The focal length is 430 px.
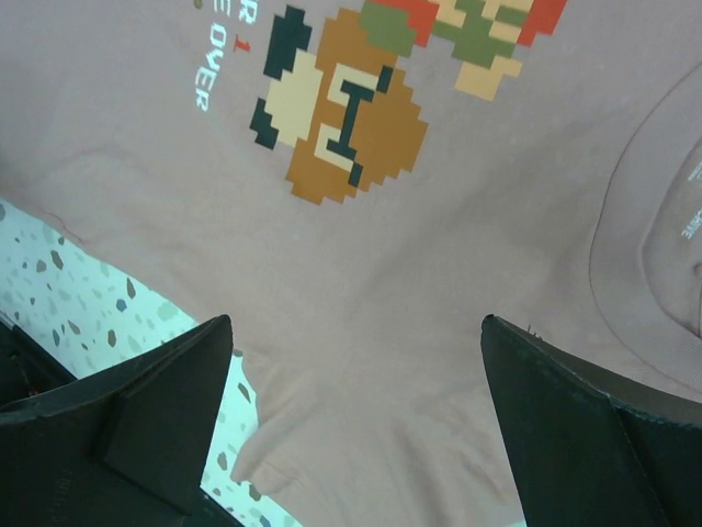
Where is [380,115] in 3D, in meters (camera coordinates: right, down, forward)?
(0.011, -0.087, 0.243)

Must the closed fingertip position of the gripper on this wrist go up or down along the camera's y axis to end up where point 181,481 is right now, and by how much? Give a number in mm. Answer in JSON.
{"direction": "down", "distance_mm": 35}

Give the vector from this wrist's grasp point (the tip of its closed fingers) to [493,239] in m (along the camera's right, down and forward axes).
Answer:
(0.074, -0.034, 0.085)

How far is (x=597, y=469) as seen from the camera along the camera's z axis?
77 millimetres

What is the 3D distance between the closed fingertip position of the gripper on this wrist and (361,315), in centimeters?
13.6

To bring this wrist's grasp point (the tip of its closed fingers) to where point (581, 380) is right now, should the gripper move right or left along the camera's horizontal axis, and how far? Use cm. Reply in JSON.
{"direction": "right", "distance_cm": 4.7}

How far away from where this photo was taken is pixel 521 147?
216 mm

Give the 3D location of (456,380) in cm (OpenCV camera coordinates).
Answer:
(6.0, 6.8, 26.6)

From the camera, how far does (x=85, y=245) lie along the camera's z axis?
0.401 meters

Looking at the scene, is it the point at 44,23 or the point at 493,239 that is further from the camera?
the point at 44,23

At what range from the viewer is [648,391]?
0.271 ft

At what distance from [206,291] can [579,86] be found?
28.6 centimetres

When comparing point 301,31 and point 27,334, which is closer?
point 301,31

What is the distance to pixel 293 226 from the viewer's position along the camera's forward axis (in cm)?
28.9

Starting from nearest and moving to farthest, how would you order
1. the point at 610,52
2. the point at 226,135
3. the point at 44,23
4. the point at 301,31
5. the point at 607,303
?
the point at 610,52 < the point at 607,303 < the point at 301,31 < the point at 226,135 < the point at 44,23

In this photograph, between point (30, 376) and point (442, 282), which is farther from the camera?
point (30, 376)

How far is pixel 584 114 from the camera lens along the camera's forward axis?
0.657ft

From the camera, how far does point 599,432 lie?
7.6 centimetres

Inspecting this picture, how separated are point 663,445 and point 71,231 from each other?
1.547ft

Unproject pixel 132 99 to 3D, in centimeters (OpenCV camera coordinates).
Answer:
(-17.3, -13.0, 32.5)

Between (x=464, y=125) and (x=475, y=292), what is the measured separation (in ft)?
0.300

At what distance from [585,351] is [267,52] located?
25.4cm

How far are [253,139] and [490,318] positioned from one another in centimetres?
20.9

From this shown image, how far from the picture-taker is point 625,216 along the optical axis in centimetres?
20.3

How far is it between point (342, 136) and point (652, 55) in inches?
6.10

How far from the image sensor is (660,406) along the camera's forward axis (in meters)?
0.071

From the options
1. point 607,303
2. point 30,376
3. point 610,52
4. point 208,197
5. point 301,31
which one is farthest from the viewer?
point 30,376
